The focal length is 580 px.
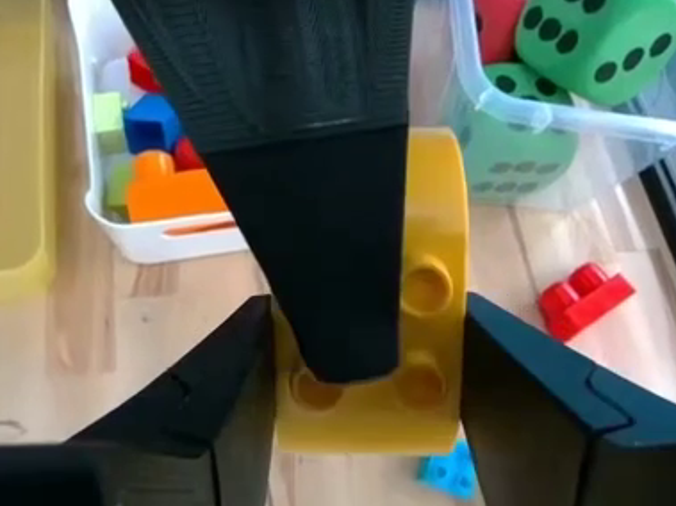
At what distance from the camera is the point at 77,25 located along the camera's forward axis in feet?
1.260

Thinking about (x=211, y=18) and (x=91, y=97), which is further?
(x=91, y=97)

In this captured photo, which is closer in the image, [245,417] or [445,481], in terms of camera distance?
[245,417]

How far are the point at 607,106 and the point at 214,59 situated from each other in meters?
0.413

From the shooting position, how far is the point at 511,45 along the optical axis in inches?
17.32

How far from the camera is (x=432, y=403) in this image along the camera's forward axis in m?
0.099

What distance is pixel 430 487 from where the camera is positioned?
0.386 meters

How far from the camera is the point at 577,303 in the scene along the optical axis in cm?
42.5

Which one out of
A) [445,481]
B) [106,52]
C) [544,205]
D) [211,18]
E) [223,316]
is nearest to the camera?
[211,18]

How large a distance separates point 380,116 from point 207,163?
24mm

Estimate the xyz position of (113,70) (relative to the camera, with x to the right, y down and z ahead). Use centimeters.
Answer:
(-17.3, -14.1, 43.5)

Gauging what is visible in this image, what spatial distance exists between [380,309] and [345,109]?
30 mm

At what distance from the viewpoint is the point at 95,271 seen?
39.1cm

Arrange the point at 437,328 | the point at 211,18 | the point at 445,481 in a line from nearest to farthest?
the point at 211,18
the point at 437,328
the point at 445,481

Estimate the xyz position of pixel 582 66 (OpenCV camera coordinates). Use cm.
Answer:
(16.3, -12.5, 38.7)

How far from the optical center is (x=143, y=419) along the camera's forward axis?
0.204ft

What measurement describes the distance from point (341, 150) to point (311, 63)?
0.040ft

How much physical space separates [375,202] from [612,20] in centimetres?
36.3

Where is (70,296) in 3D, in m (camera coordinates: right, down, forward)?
(-0.178, 0.029, 0.381)

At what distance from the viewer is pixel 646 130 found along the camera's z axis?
1.165 feet

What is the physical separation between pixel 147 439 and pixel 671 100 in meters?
0.448

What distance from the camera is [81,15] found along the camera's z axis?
0.386 m
